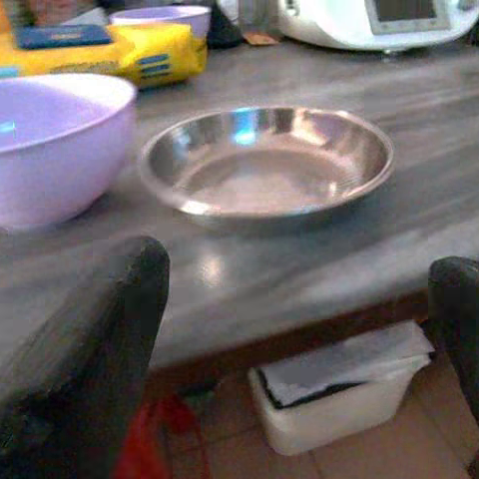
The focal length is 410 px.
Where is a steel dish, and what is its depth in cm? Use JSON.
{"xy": [266, 173], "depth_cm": 27.9}
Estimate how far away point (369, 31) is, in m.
0.537
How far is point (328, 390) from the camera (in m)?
0.692
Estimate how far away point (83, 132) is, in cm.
19.6
